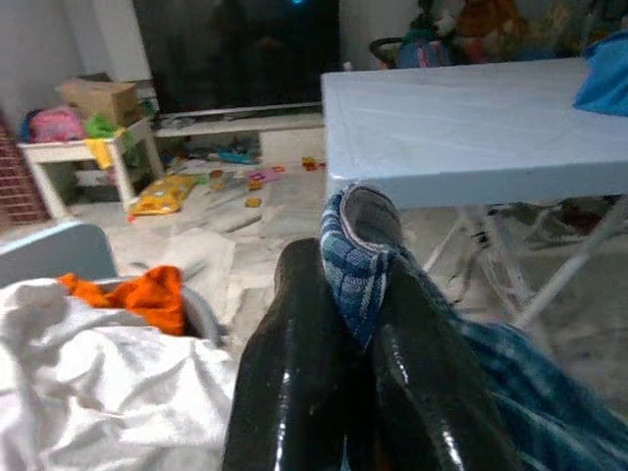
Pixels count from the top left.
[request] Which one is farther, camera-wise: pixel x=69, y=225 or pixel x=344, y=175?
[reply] Looks like pixel x=69, y=225.
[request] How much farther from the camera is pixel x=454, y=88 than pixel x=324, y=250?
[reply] 76 centimetres farther.
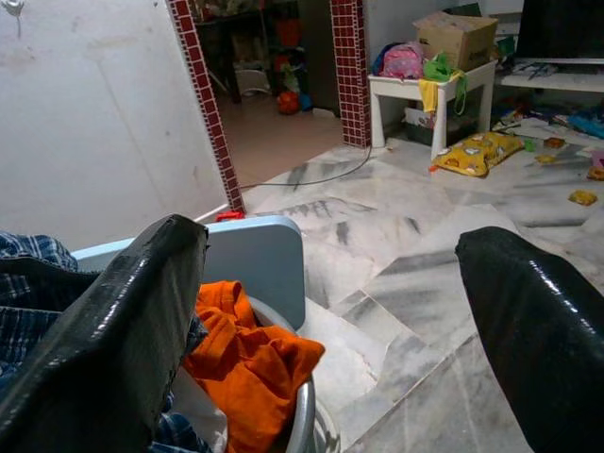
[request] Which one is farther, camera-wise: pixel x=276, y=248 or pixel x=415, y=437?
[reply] Looks like pixel x=415, y=437.
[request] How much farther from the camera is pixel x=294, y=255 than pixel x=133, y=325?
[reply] 43 centimetres farther.
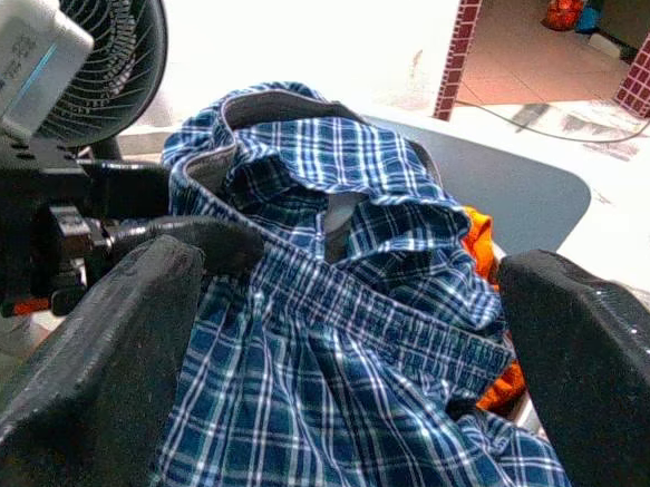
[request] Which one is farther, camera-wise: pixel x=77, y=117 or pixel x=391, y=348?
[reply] Looks like pixel x=77, y=117.
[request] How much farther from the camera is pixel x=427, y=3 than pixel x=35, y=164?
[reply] 108 centimetres farther.
